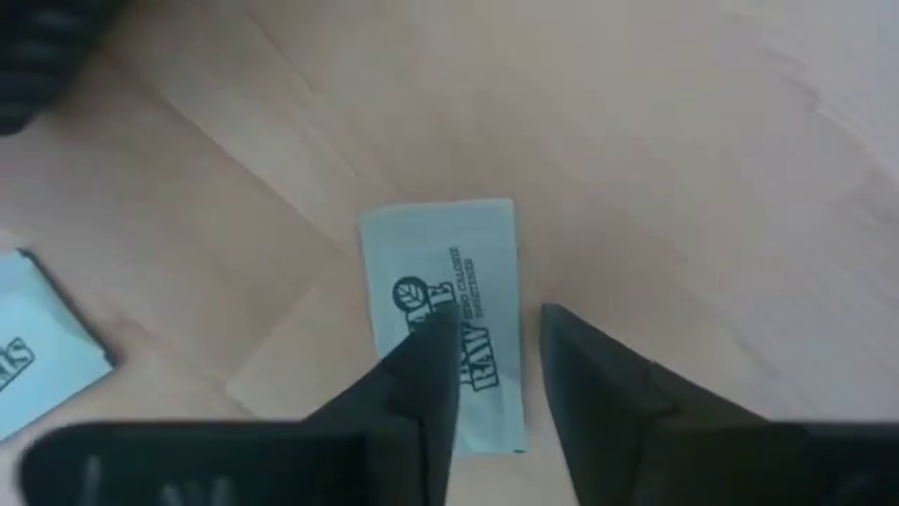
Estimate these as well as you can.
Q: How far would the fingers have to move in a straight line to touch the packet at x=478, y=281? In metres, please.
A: 0.018 metres
